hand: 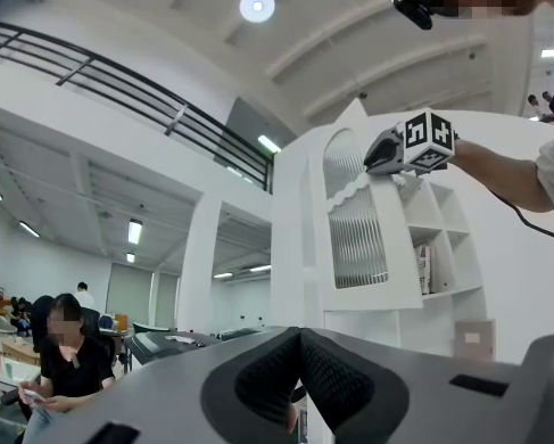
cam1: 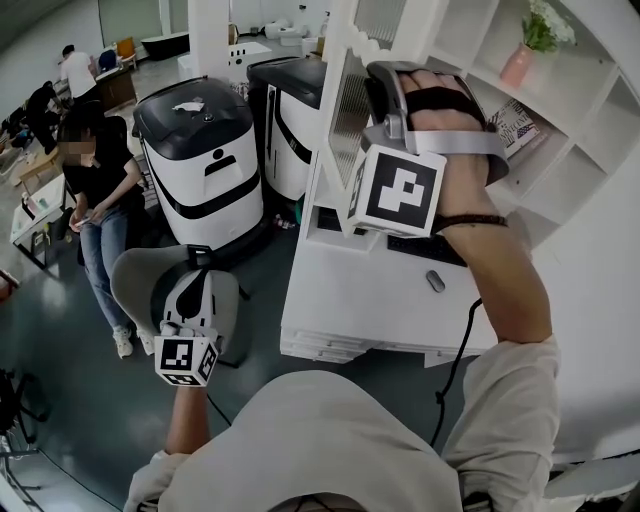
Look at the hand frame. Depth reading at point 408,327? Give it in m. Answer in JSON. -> {"answer_m": 0.81}
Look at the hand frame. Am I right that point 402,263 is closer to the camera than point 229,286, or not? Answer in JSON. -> {"answer": true}
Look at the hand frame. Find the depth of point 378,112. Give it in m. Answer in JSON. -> {"answer_m": 3.67}
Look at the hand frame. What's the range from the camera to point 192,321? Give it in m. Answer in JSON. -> {"answer_m": 1.27}
